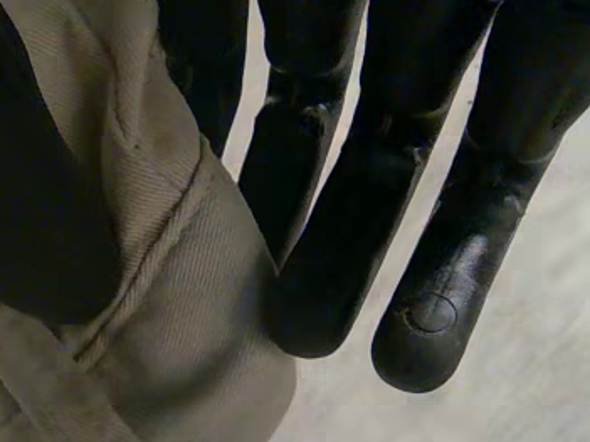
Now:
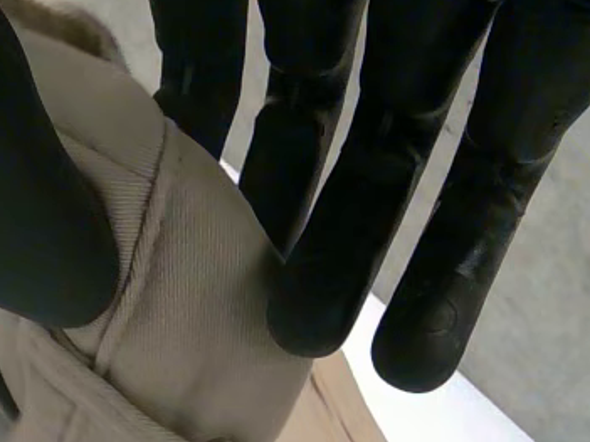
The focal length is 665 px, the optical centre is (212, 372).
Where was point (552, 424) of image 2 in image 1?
out of view
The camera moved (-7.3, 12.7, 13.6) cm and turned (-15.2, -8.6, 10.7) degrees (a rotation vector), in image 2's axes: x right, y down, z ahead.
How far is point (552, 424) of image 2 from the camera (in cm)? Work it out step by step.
Match in image 1: out of view, so can't triangulate
Depth ≈ 65.4 cm
